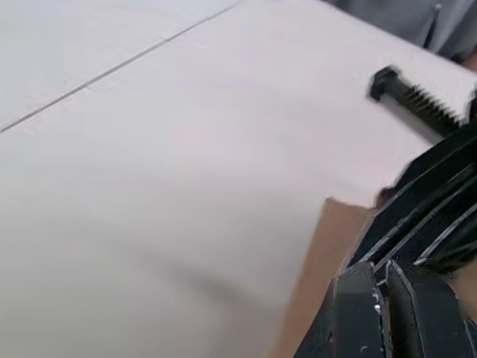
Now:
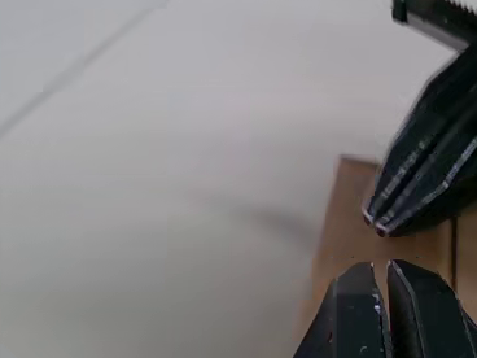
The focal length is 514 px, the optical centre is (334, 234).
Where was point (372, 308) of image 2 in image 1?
on the gripper
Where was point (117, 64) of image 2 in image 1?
[127, 79]
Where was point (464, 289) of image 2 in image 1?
hidden
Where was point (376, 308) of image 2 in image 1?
on the gripper
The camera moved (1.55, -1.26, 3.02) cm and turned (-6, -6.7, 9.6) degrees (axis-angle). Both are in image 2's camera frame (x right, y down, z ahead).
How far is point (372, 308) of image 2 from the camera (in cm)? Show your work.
In image 1: it moves with the camera, so can't triangulate
Depth ~ 7.3 cm
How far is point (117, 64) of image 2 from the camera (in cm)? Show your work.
In image 1: (127, 79)
Lens distortion: small
Without the rotation = (127, 79) rotated by (6, 6.7, -9.6) degrees = (161, 58)
Disparity in x = 161 - 117 = 44 px
Pixels from centre = 161 - 334 = -173 px
Depth = (focal length * move right - pixels from centre * move ahead) / disparity = (514 * 1.55 - (-173) * 3.02) / 44 = (796.7 - (-522.46)) / 44 = 1319.16 / 44 = 30.0 cm
